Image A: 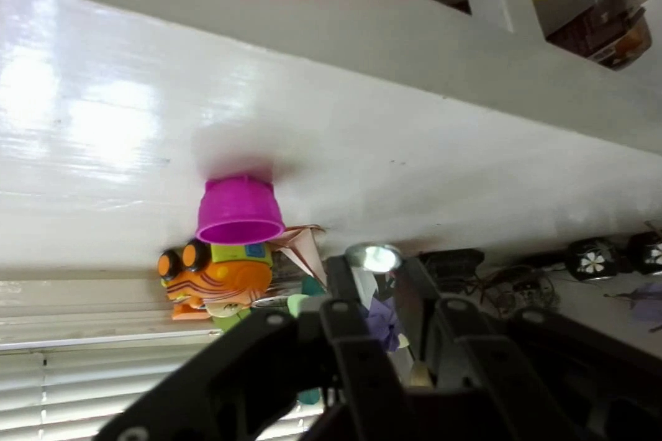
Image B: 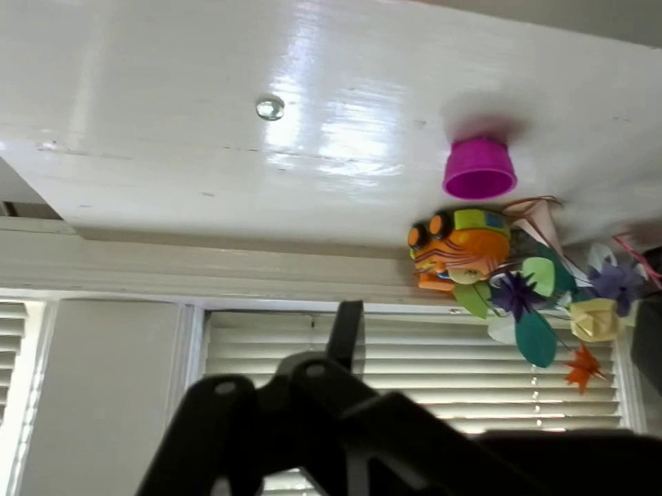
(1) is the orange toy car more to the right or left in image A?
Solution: Left
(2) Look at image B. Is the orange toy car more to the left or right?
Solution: Right
